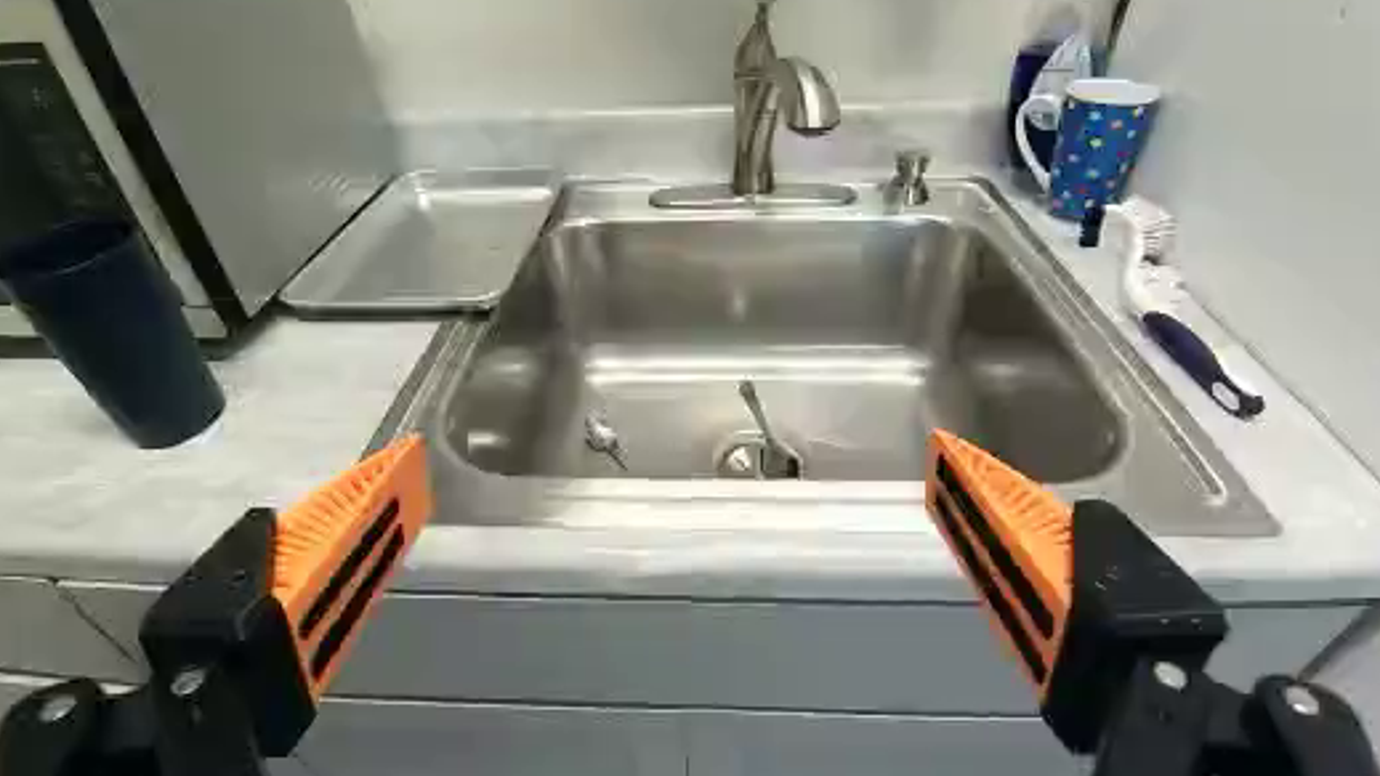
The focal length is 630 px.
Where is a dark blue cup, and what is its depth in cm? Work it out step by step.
Position in the image: (113, 341)
Edge pixels: (49, 229), (197, 434)
Apparent size = sqrt((197 - 49)**2 + (434 - 229)**2) = 253 px
Real size ~ 18.0 cm
Distance = focal length * real size / apparent size = 630 * 18.0 / 253 = 44.8 cm
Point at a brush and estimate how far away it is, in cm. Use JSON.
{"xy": [1181, 330], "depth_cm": 51.8}
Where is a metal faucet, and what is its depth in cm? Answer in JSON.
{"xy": [761, 112], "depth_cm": 70.1}
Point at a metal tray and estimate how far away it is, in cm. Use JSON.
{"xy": [429, 240], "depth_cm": 75.1}
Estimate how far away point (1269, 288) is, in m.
0.510
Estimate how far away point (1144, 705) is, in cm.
9.9
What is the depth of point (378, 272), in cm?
68.9
